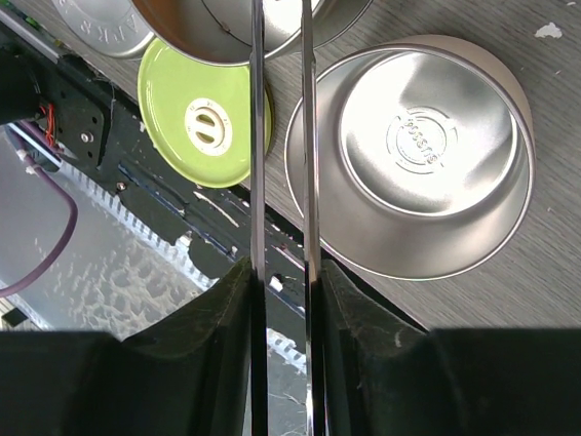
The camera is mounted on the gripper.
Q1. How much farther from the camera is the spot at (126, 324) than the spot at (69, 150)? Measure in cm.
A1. Looks like 11 cm.

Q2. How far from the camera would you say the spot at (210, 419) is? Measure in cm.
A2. 7 cm or so.

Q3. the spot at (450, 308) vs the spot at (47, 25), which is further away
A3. It would be the spot at (47, 25).

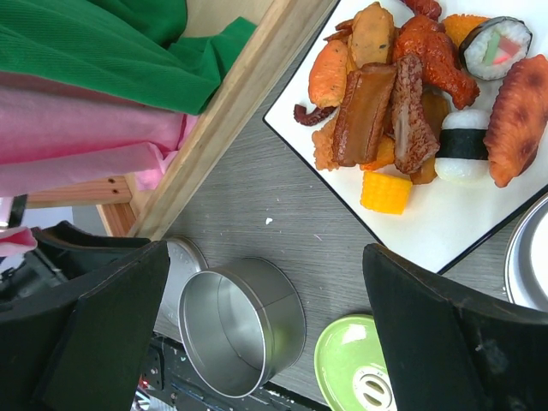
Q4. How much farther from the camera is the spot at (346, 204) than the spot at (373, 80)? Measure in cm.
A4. Looks like 7 cm.

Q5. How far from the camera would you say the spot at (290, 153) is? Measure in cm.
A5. 35 cm or so.

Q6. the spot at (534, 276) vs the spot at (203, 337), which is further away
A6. It would be the spot at (203, 337).

